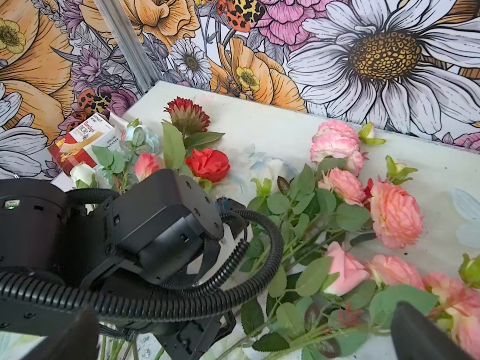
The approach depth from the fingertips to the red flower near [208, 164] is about thirty-eight centimetres.
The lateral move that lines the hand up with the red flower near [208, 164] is six centimetres left.
